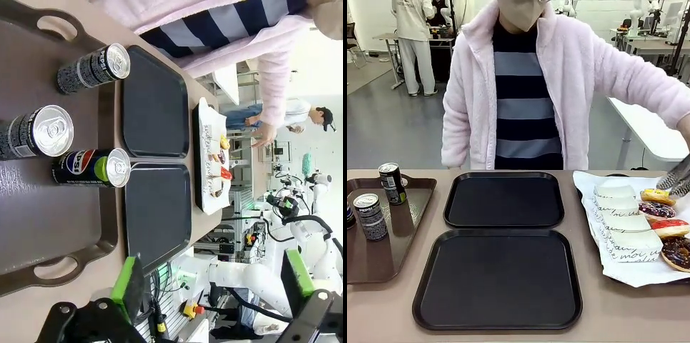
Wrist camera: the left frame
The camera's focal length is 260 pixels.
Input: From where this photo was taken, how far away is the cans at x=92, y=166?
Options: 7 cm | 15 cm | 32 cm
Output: 32 cm
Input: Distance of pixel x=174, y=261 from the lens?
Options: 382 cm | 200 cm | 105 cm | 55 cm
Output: 105 cm
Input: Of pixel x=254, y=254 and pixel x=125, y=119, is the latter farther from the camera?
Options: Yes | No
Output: No
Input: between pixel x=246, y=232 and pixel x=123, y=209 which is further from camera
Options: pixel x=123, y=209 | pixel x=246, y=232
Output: pixel x=246, y=232
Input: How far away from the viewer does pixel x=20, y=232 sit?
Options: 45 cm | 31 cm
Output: 31 cm
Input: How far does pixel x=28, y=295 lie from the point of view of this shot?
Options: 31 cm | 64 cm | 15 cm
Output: 31 cm
